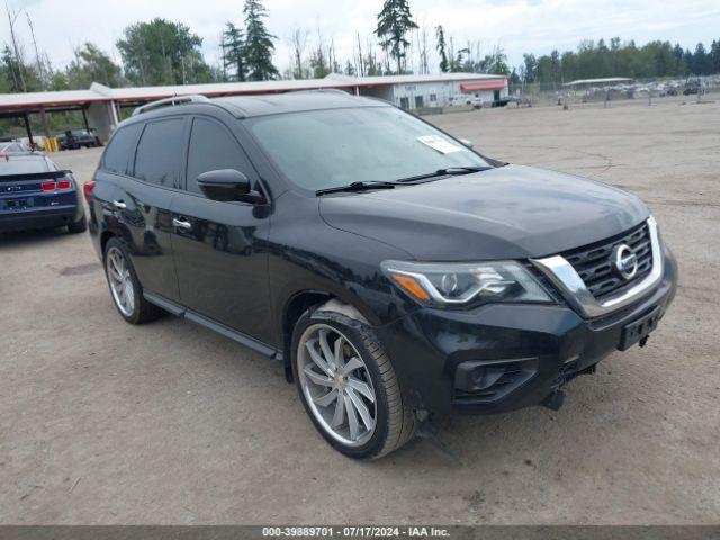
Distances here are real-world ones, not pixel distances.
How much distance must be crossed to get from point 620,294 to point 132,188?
376 cm

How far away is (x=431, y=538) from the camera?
256cm

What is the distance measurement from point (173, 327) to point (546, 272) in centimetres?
376

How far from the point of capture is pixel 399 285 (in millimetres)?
2664

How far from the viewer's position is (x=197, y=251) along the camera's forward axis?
4008 mm

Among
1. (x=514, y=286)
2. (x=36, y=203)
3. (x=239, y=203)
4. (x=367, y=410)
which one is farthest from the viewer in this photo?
(x=36, y=203)

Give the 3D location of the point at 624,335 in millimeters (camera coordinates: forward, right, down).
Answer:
(2795, 1215, 302)

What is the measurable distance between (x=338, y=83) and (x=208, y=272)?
56488mm

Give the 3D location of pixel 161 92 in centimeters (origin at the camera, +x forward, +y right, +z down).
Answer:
(4859, -1583, -1413)

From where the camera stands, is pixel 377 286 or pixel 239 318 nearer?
pixel 377 286

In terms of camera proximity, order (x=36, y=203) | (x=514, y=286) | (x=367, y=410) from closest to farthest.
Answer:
(x=514, y=286), (x=367, y=410), (x=36, y=203)

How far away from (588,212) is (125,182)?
3.74m

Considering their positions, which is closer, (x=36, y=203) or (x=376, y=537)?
(x=376, y=537)

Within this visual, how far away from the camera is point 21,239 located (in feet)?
34.4

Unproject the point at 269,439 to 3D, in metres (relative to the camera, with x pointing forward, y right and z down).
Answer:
(3.44, -0.51, 0.95)

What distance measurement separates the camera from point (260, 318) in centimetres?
360

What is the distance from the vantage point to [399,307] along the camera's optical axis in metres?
2.66

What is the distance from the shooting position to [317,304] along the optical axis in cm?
322

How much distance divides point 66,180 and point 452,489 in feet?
29.6

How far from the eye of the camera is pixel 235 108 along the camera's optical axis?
3984mm

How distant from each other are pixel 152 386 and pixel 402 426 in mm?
2140

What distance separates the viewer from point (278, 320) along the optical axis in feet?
11.3

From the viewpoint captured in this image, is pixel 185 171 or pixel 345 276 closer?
pixel 345 276
